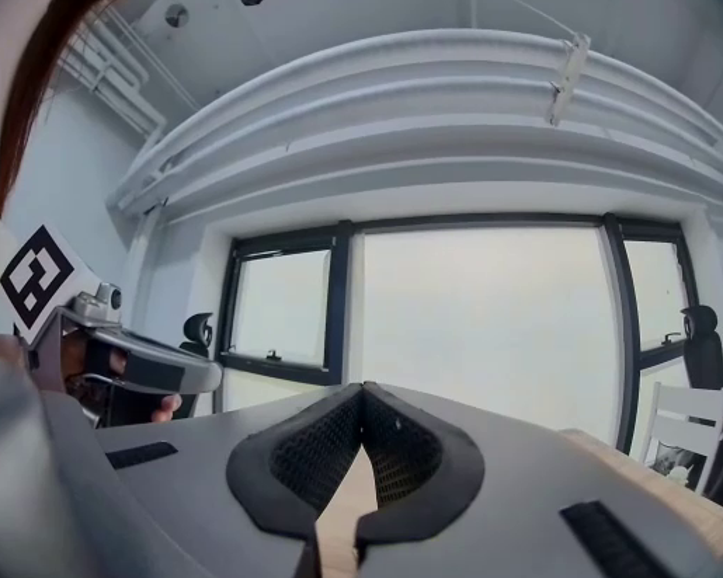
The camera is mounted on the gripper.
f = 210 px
- point [228, 376] camera range: 131.5 centimeters.
- real distance point [416, 306] to point [301, 278]: 72.5 centimeters.
- camera-to-point [301, 278] distance: 131.5 centimeters.
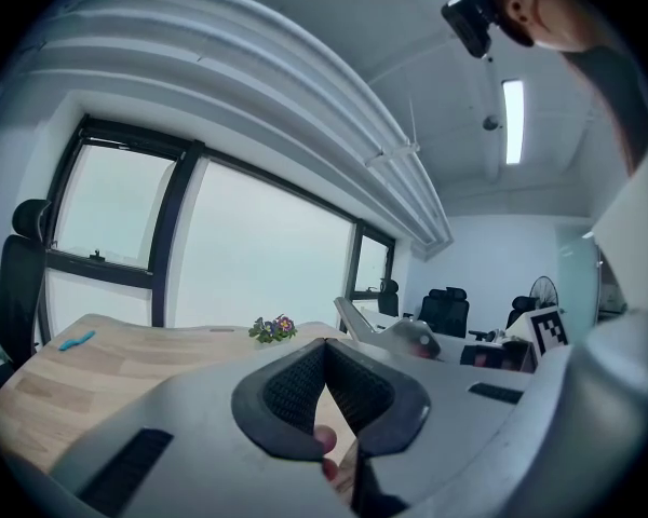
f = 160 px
- point [260, 145] camera range: 81.9 centimeters.
- real distance point [328, 237] to point [296, 296]: 66.4 centimeters.
- camera-to-point [296, 296] distance: 141.9 centimeters.
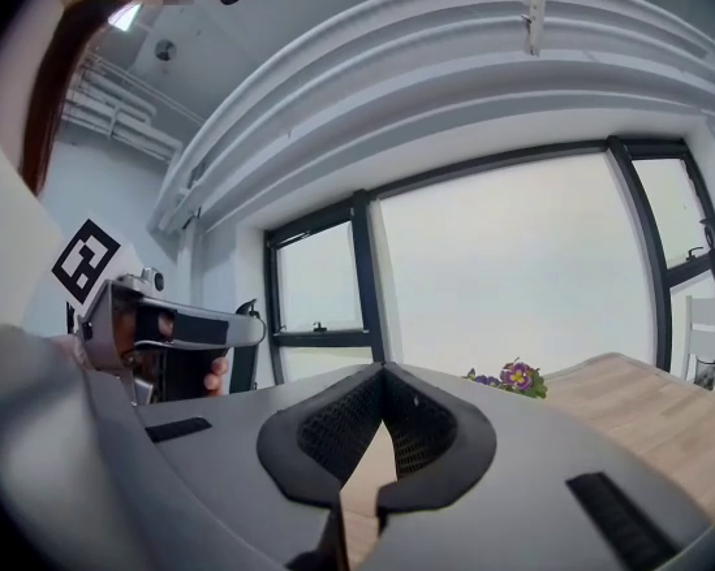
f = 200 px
- point [314, 185] camera range: 105.5 centimeters.
- real distance point [314, 185] to point [560, 260]: 141.5 centimeters.
- camera-to-point [470, 128] distance: 63.3 centimeters.
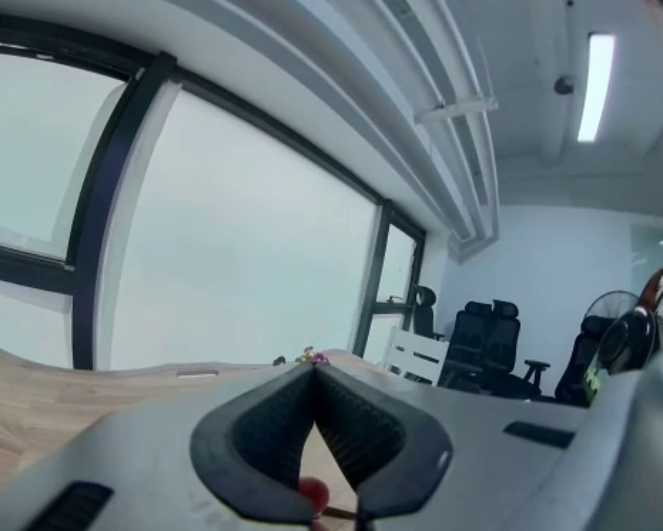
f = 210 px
- point [111, 301] camera range: 57.1 centimeters.
- real distance point [143, 363] to point [355, 87]: 162.3 centimeters.
- camera-to-point [365, 337] distance: 165.0 centimeters.
